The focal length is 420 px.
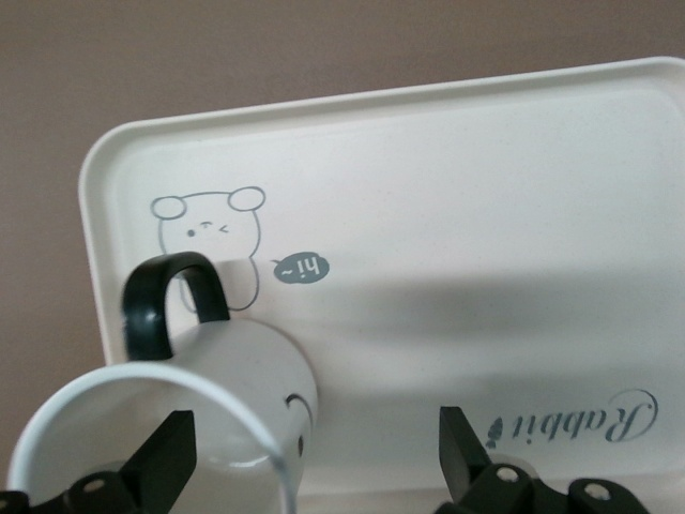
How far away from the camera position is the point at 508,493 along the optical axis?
97 mm

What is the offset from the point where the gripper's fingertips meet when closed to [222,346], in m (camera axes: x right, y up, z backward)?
(-0.039, 0.029, 0.000)

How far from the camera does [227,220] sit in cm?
21.2

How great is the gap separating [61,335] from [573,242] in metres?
0.272

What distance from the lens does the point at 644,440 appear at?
21.1 centimetres

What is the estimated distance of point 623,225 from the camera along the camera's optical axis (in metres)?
0.201

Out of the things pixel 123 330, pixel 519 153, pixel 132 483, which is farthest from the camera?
pixel 519 153

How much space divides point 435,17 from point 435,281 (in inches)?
5.04

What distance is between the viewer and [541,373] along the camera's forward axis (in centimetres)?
21.1

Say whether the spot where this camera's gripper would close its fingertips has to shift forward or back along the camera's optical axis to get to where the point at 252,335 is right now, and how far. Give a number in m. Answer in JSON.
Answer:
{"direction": "forward", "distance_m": 0.027}

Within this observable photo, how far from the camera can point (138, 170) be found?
0.212m

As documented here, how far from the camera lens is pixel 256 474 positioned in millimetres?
211

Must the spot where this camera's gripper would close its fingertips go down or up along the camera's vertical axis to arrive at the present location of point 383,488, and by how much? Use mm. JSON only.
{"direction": "down", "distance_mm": 58}

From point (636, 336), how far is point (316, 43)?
0.709ft

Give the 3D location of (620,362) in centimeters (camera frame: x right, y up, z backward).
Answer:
(13.9, -5.1, -20.8)

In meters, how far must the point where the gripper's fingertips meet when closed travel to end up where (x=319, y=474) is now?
0.075

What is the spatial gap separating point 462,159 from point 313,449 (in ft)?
0.551

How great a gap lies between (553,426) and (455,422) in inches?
4.38

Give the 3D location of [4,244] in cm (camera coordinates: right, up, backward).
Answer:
(-18.3, 0.9, -22.0)

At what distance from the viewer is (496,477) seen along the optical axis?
0.104m

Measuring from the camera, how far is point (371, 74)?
20.2 cm

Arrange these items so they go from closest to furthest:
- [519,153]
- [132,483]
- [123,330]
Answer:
[132,483] → [123,330] → [519,153]

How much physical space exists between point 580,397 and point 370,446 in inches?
4.37

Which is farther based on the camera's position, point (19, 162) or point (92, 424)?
point (19, 162)

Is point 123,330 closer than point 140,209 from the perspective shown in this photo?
Yes

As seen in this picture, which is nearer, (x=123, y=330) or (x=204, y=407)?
(x=123, y=330)

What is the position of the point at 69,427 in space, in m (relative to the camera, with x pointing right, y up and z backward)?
(-0.099, -0.059, -0.146)
